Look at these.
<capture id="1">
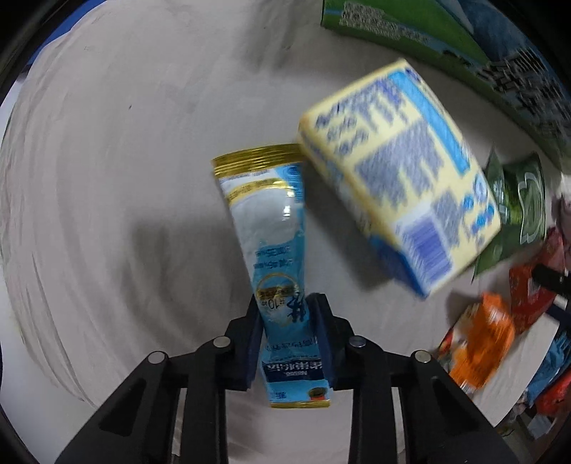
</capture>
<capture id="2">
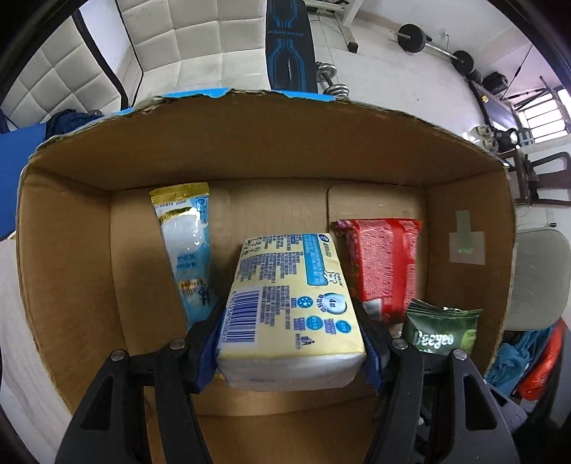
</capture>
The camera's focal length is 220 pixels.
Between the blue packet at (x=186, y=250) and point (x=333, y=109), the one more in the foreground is point (x=333, y=109).
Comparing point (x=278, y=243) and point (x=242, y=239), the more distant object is point (x=242, y=239).
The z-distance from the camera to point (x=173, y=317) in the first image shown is four inches.
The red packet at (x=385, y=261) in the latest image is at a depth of six inches.
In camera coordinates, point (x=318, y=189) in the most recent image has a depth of seven inches.
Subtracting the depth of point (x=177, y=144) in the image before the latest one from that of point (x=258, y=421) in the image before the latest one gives one inch.
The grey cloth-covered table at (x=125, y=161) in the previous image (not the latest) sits three inches from the camera.
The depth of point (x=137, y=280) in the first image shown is four inches.
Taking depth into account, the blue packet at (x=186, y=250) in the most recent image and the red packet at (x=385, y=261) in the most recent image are six inches apart.
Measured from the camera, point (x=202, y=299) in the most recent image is six inches away.
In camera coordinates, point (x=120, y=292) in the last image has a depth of six inches.
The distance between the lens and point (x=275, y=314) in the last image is three inches.
